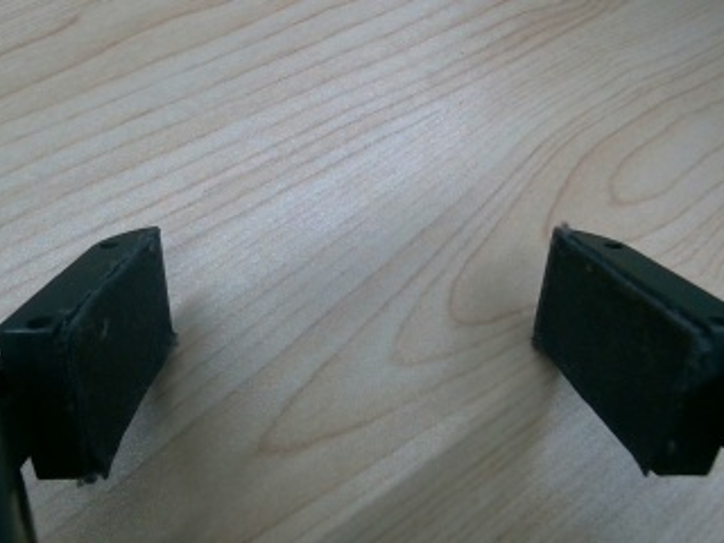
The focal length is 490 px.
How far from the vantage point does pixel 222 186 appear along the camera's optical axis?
0.375 ft

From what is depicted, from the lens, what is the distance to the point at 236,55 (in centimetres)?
13.2

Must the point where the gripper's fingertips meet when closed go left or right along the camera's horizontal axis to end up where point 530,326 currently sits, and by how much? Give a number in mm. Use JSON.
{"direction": "right", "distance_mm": 35}

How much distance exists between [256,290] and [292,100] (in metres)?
0.05

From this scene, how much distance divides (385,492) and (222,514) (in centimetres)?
3.0

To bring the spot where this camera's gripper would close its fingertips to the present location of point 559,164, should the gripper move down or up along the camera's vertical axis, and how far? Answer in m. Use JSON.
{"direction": "up", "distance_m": 0.029}

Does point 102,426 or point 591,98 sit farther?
point 591,98

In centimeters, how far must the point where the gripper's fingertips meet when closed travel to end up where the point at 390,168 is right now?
2.9

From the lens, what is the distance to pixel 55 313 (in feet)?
0.19

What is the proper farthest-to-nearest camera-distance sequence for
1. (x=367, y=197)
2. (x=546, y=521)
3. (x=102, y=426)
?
1. (x=367, y=197)
2. (x=546, y=521)
3. (x=102, y=426)

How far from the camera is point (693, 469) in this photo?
0.223 ft

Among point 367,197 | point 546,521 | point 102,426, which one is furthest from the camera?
point 367,197

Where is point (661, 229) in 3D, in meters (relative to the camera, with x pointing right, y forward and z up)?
(0.069, 0.119, 0.010)

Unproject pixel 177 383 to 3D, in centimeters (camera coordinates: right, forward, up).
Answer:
(-3.7, 9.5, -2.2)

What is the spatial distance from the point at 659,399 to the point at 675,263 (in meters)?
0.06

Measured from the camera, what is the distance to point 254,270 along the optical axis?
0.11 m

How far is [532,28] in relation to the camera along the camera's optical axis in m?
0.14

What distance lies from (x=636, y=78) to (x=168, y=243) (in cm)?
13.1

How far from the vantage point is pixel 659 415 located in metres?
0.07

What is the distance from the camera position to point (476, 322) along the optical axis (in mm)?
106

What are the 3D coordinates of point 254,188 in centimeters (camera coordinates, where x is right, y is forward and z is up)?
(-2.6, 11.5, 2.0)

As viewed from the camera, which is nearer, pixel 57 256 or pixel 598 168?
pixel 57 256

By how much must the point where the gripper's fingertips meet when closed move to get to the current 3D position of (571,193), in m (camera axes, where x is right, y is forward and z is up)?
(0.049, 0.010, 0.021)

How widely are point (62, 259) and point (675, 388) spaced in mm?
114

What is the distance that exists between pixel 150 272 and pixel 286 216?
0.04 meters

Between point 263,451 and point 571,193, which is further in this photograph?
point 571,193

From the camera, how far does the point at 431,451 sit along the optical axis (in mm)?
94
